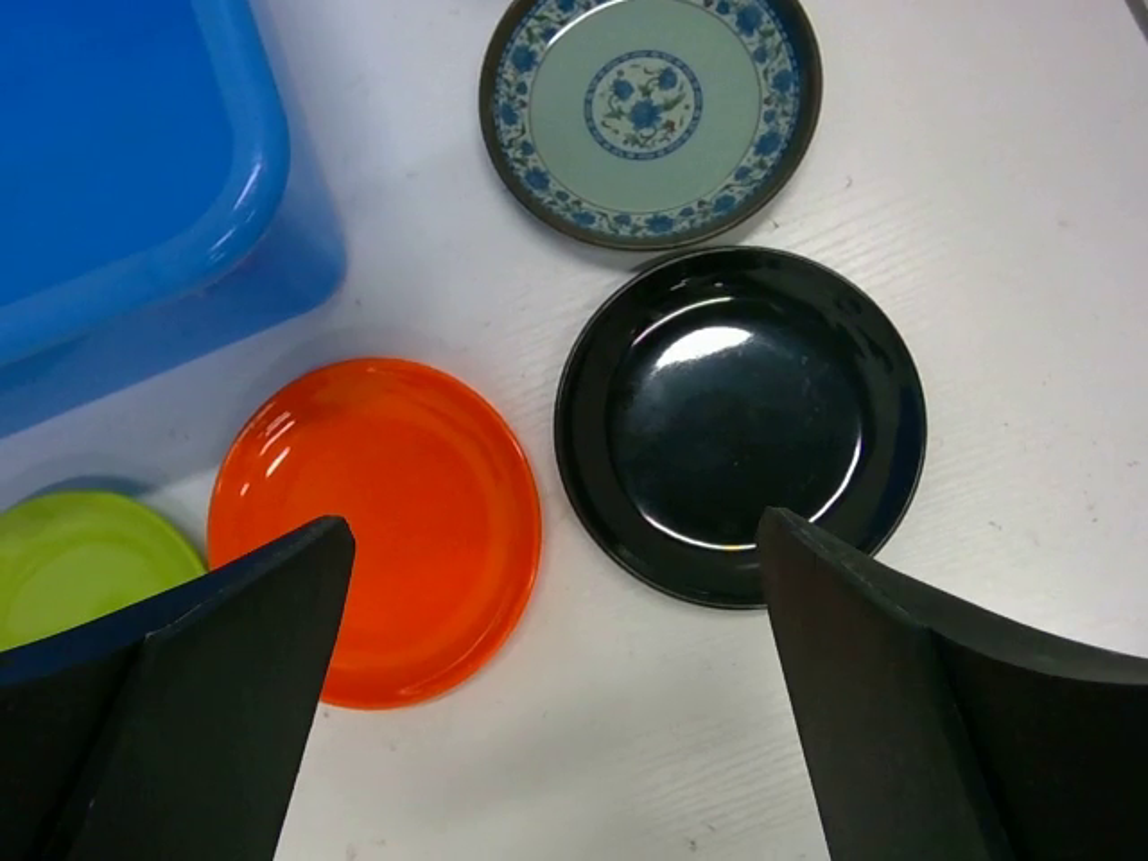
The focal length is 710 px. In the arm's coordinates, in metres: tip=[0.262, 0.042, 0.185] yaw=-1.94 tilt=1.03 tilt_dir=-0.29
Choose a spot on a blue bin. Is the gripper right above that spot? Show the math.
Blue bin: at (153, 255)
Spot straight below the gripper: (615, 534)
Gap right in the image ~ -0.128 m
Gap up in the image ~ 0.084 m
Image right, in the arm's axes = (cos(yaw), sin(yaw)) = (cos(-1.94), sin(-1.94)) = (-0.361, -0.933)
Image up, in the arm's axes = (-sin(yaw), cos(yaw)) = (0.933, -0.361)
Move = gap right * image right + gap up * image up = -0.128 * (-0.361, -0.933) + 0.084 * (0.933, -0.361) = (0.125, 0.089) m
Goal = tip + move = (0.262, 0.042) + (0.125, 0.089) = (0.387, 0.131) m
Length of the move = sqrt(0.125**2 + 0.089**2) = 0.153 m
Lined up (within 0.02 m)? 0.153 >= 0.02, so no
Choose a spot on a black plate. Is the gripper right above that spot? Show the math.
Black plate: at (739, 384)
Spot straight below the gripper: (615, 534)
Gap right in the image ~ 0.054 m
Gap up in the image ~ 0.063 m
Image right, in the arm's axes = (cos(yaw), sin(yaw)) = (cos(-1.94), sin(-1.94)) = (-0.361, -0.933)
Image up, in the arm's axes = (-sin(yaw), cos(yaw)) = (0.933, -0.361)
Move = gap right * image right + gap up * image up = 0.054 * (-0.361, -0.933) + 0.063 * (0.933, -0.361) = (0.039, -0.073) m
Goal = tip + move = (0.262, 0.042) + (0.039, -0.073) = (0.301, -0.031) m
Length of the move = sqrt(0.039**2 + (-0.073)**2) = 0.083 m
Lined up (within 0.02 m)? 0.083 >= 0.02, so no
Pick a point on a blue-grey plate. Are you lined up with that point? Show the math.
Blue-grey plate: at (648, 124)
Spot straight below the gripper: (615, 534)
Gap right in the image ~ 0.018 m
Gap up in the image ~ 0.185 m
Image right, in the arm's axes = (cos(yaw), sin(yaw)) = (cos(-1.94), sin(-1.94)) = (-0.361, -0.933)
Image up, in the arm's axes = (-sin(yaw), cos(yaw)) = (0.933, -0.361)
Move = gap right * image right + gap up * image up = 0.018 * (-0.361, -0.933) + 0.185 * (0.933, -0.361) = (0.166, -0.084) m
Goal = tip + move = (0.262, 0.042) + (0.166, -0.084) = (0.428, -0.042) m
Length of the move = sqrt(0.166**2 + (-0.084)**2) = 0.186 m
Lined up (within 0.02 m)? 0.186 >= 0.02, so no
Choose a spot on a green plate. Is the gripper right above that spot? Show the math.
Green plate: at (85, 555)
Spot straight below the gripper: (615, 534)
Gap right in the image ~ -0.252 m
Gap up in the image ~ -0.006 m
Image right, in the arm's axes = (cos(yaw), sin(yaw)) = (cos(-1.94), sin(-1.94)) = (-0.361, -0.933)
Image up, in the arm's axes = (-sin(yaw), cos(yaw)) = (0.933, -0.361)
Move = gap right * image right + gap up * image up = -0.252 * (-0.361, -0.933) + (-0.006) * (0.933, -0.361) = (0.085, 0.237) m
Goal = tip + move = (0.262, 0.042) + (0.085, 0.237) = (0.347, 0.279) m
Length of the move = sqrt(0.085**2 + 0.237**2) = 0.252 m
Lined up (within 0.02 m)? 0.252 >= 0.02, so no
